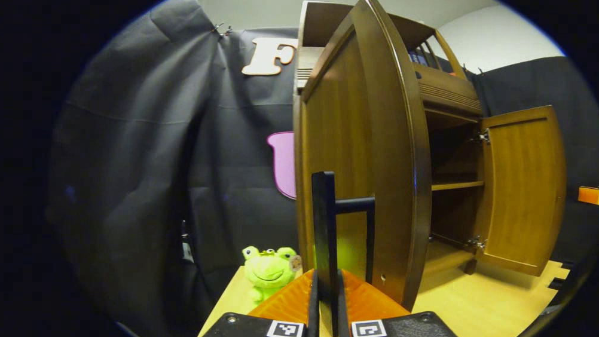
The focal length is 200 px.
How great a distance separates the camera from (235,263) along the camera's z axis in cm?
47.8

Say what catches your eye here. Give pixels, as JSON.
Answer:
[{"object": "green frog plush", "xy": [269, 270]}]

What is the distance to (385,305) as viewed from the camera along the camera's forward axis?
67mm

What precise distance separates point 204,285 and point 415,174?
2.172 feet

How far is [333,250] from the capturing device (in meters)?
0.100

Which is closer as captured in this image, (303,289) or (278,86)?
(303,289)

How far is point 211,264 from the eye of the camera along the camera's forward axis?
1.555 feet

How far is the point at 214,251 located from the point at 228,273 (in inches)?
3.59

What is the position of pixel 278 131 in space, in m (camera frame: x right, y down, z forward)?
(-0.058, -0.110, 0.497)

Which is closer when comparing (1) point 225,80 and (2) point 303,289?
(2) point 303,289

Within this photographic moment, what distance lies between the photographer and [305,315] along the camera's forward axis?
0.068 m

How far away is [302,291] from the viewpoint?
0.095m

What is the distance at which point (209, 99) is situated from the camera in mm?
491

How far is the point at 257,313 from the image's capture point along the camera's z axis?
6.9cm

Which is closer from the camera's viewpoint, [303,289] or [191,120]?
[303,289]

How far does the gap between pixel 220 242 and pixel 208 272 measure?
14.1 cm

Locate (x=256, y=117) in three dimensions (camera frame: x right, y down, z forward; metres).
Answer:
(-0.121, -0.159, 0.499)

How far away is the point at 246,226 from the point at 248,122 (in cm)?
32.0
